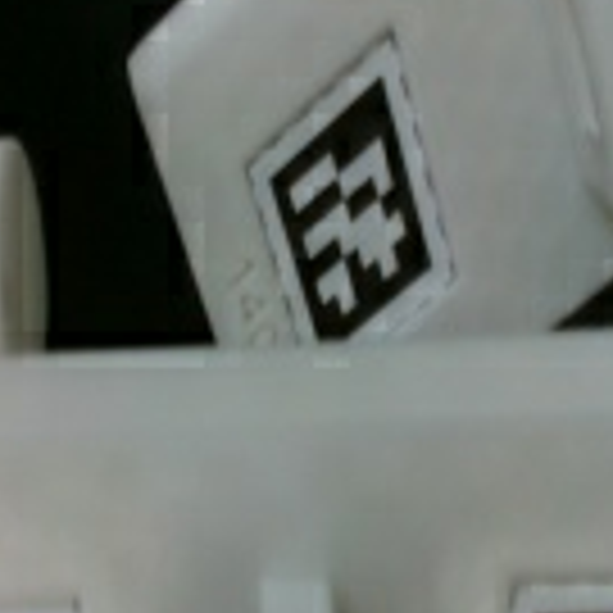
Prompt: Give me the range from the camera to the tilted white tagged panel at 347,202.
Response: approximately 116 millimetres

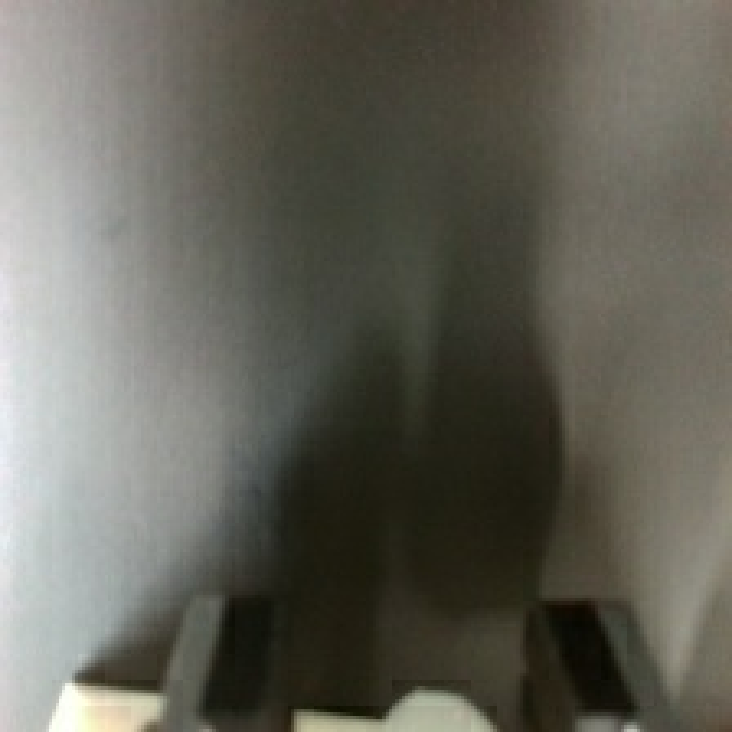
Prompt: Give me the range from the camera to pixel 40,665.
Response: approximately 89 millimetres

